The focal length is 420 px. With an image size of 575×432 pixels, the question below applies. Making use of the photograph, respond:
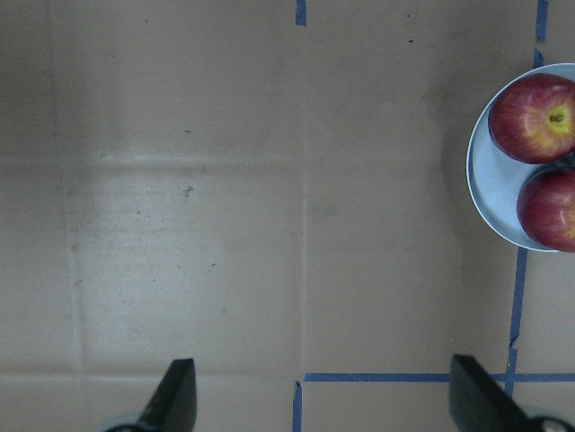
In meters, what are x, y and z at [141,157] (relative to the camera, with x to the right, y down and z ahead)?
(-0.155, -0.056, 0.424)

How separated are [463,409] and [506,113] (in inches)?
11.90

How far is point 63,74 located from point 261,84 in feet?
0.650

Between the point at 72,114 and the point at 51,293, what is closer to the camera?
the point at 72,114

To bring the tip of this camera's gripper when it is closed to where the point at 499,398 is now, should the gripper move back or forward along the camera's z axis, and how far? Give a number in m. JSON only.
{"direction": "back", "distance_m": 0.043}

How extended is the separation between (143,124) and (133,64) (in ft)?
0.193

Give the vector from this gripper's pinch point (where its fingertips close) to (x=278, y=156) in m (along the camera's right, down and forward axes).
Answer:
(-0.026, -0.118, 0.264)

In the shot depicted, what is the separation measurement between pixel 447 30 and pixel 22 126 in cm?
43.5

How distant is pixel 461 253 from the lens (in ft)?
1.433

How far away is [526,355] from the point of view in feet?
1.490

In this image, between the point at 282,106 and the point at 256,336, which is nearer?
the point at 282,106

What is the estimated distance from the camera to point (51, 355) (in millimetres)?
458

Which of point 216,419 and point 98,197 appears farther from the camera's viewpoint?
point 216,419

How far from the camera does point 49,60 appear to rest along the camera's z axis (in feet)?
1.346

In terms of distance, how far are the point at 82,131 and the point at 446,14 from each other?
379 mm

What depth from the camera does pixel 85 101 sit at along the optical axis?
0.416m

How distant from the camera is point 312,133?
0.420 metres

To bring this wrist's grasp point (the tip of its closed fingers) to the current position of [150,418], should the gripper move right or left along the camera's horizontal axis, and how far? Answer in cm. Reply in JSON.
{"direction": "left", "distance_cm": 4.9}

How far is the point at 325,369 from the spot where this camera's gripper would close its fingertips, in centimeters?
32.0

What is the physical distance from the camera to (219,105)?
1.366 ft

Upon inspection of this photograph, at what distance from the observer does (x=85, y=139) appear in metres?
0.422

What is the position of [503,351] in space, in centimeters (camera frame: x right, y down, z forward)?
(23.0, 15.1, 45.3)

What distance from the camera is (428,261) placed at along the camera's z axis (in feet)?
1.438

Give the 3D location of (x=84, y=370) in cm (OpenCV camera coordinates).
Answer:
(-23.2, 17.5, 46.1)

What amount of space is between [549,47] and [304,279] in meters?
0.336
